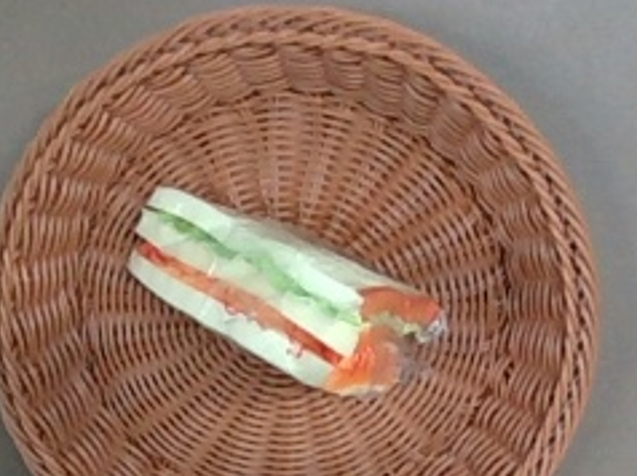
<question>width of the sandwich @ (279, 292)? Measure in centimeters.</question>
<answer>Approximately 5.3cm.</answer>
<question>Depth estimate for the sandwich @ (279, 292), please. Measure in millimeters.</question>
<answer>Somewhere near 444mm.</answer>
